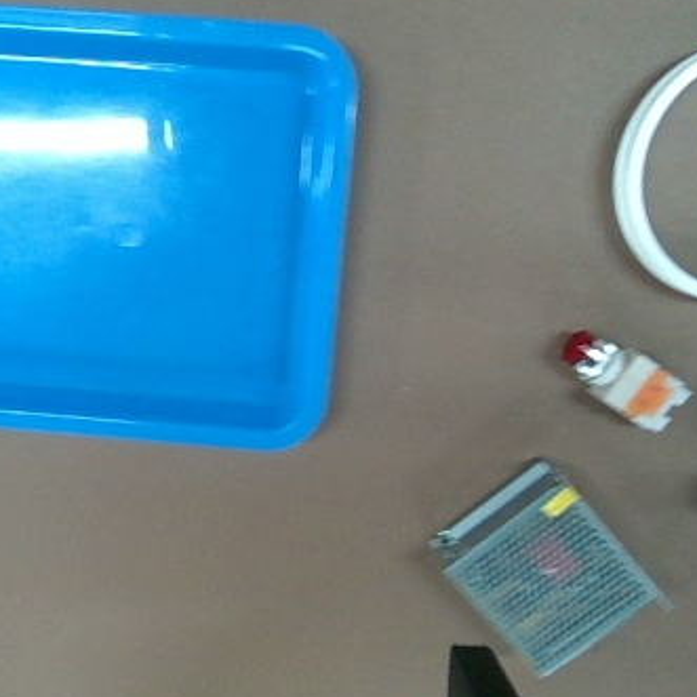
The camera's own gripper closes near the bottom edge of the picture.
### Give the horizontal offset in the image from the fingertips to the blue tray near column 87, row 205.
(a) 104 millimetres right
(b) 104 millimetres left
(b)

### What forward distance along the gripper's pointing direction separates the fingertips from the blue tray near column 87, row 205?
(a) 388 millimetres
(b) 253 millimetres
(a)

